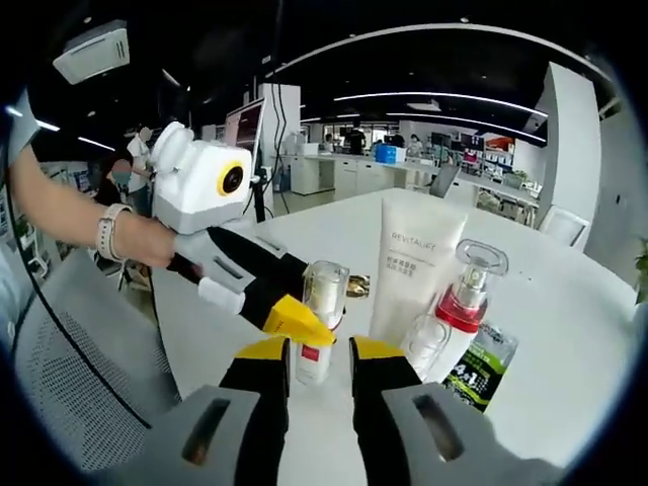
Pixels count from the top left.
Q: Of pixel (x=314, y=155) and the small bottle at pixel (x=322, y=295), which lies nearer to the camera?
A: The small bottle at pixel (x=322, y=295) sits closer.
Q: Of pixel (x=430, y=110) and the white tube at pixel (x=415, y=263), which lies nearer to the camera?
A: The white tube at pixel (x=415, y=263) sits closer.
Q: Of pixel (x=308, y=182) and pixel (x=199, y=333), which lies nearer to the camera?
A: Pixel (x=199, y=333) sits closer.
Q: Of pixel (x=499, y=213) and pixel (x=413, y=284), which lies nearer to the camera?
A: Pixel (x=413, y=284) sits closer.
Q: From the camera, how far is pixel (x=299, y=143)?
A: The camera is 11.7 feet from pixel (x=299, y=143).
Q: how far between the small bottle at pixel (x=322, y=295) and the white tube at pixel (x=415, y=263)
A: Just about 0.2 feet.
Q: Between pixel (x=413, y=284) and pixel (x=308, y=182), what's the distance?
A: The distance is about 12.1 feet.
